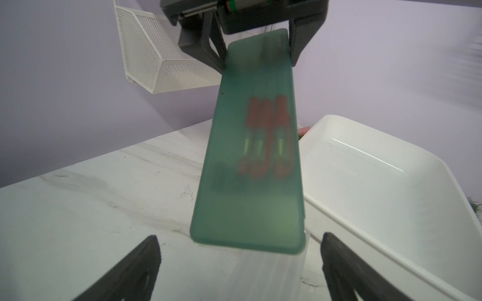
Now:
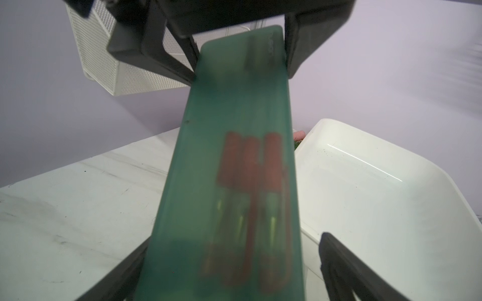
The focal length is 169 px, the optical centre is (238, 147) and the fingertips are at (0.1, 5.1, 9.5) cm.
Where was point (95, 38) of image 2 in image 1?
[140, 46]
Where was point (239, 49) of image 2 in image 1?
[256, 45]
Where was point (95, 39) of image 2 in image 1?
[140, 47]
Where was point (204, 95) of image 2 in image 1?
[232, 77]
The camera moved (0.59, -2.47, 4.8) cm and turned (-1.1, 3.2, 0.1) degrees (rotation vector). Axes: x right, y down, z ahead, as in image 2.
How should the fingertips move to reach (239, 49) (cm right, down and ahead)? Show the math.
Same point in image 1: (256, 45)
Lens distortion: small
Corrected for the turn = (256, 45) rotated by (1.1, -3.2, -0.1) degrees = (246, 41)
Parallax in y = 41 − 49 = -8 px, too small to triangulate
Depth ≈ 12.6 cm
Right of the camera ≈ 0.1 cm
Down from the camera ≈ -6.8 cm
Offset = (right, down, depth) − fingertips = (0.1, -6.8, 12.6) − (0.1, 5.1, 9.5) = (0.0, -11.9, 3.1) cm
Between the fingers? no
